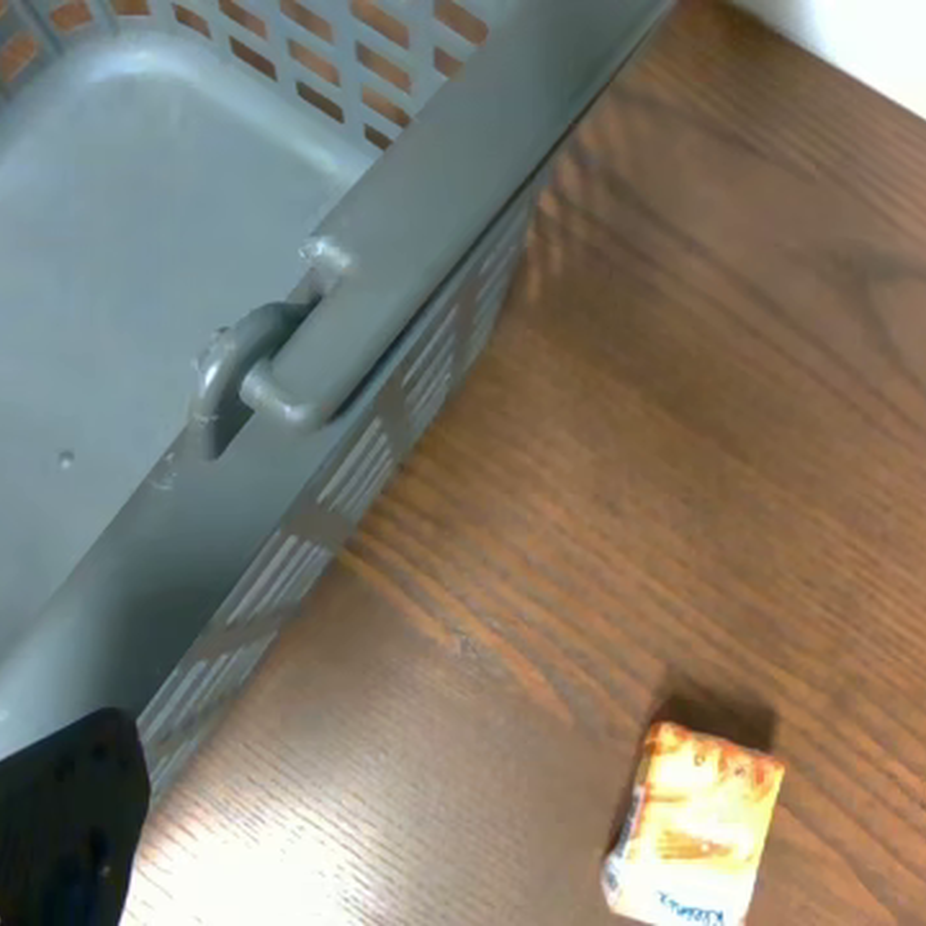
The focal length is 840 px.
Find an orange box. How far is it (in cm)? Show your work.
Position in the image: (677, 873)
Edge pixels: (630, 813), (759, 856)
Size in the image = √((759 − 630)² + (856 − 813)²) = 136 px
Real size ≈ 5.3 cm
Distance = focal length × real size / size in the image = 840 × 5.3 / 136 = 32.7 cm
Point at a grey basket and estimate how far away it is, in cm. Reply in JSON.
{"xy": [45, 484], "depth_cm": 35.9}
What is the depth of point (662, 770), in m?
0.329
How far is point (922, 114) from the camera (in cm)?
42.9
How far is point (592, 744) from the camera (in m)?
0.360
